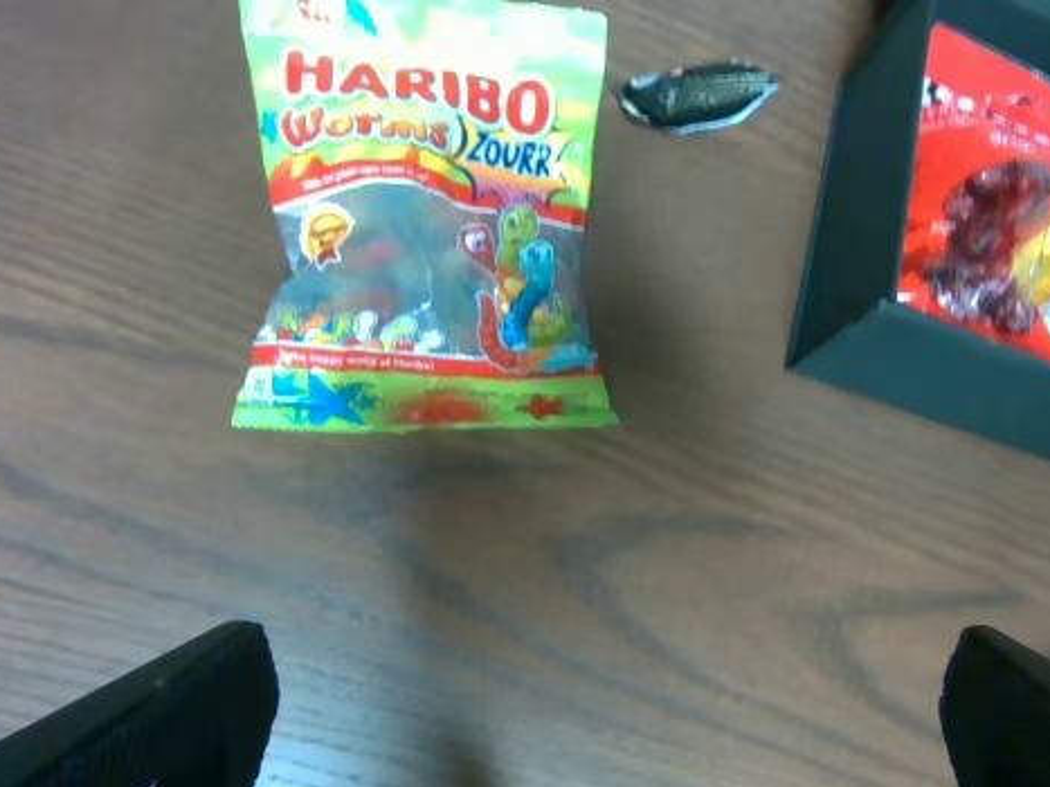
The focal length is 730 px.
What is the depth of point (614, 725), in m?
0.28
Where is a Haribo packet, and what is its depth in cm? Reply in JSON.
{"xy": [426, 97], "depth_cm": 28.8}
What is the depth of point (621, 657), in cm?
28.8
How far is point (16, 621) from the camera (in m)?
0.25
